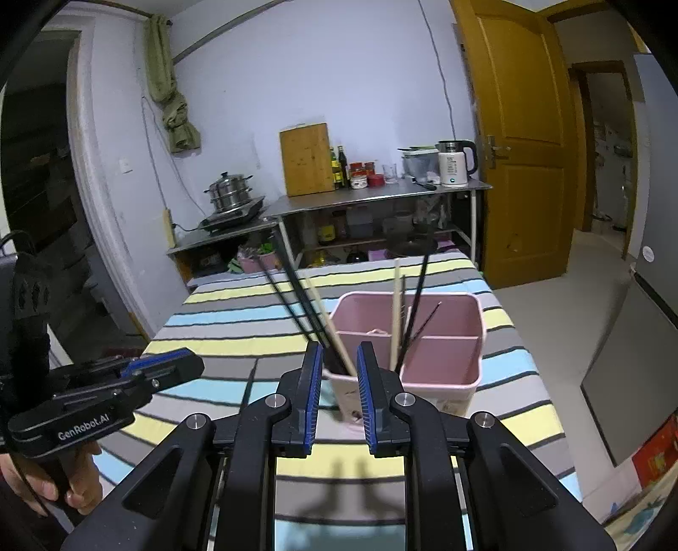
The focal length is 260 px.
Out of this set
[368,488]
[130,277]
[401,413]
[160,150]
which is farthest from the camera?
[160,150]

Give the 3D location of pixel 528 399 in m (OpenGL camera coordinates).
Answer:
(0.243, -0.145, -0.239)

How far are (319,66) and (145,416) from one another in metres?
1.832

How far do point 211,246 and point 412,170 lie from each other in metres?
1.323

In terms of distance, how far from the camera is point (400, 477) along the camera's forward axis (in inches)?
8.41

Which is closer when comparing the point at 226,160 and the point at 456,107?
the point at 456,107

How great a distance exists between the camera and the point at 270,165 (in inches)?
60.87

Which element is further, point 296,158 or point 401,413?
point 296,158

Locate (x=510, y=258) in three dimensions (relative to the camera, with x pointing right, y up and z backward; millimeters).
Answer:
(1113, 165, -1399)

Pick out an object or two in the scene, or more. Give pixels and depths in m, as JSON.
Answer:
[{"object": "leaning black chopsticks", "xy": [301, 295], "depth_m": 0.228}, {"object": "pale chopstick", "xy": [325, 315], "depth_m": 0.244}, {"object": "steamer pot", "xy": [229, 193], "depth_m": 1.327}, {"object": "steel counter", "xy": [382, 197], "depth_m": 1.172}, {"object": "kettle", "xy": [454, 163], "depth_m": 1.066}, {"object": "holder", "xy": [441, 373], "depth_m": 0.243}]

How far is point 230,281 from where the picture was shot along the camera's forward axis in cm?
71.7

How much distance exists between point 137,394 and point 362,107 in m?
1.704

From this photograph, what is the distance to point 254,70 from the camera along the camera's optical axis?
47.53 inches

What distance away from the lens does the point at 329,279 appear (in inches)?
23.96

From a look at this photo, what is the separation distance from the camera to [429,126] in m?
1.355

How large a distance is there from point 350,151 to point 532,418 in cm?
161.3

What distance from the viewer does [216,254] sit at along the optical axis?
4.940 feet

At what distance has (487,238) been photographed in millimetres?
1341
